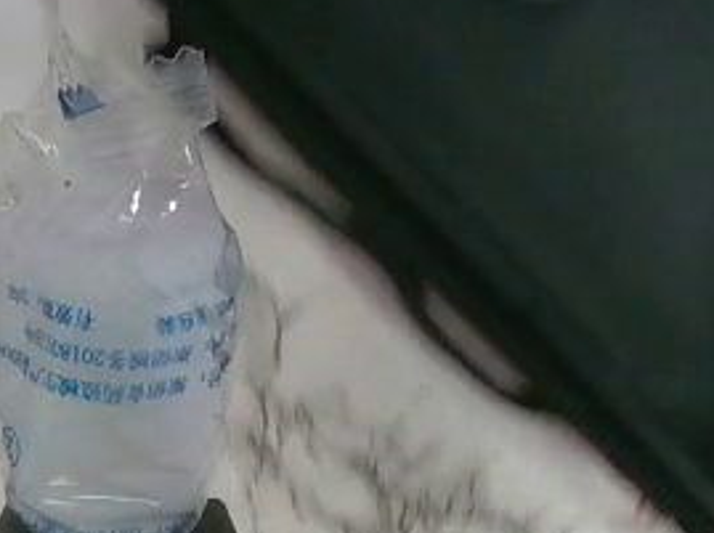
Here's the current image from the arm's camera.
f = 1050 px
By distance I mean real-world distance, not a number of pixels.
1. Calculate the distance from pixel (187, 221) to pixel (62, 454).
28 mm.
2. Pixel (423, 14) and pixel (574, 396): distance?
119 mm.
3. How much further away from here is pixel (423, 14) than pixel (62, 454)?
174 mm.
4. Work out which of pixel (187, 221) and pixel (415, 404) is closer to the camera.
Pixel (187, 221).
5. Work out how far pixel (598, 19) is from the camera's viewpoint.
281 mm.
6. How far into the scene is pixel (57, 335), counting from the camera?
102 mm.
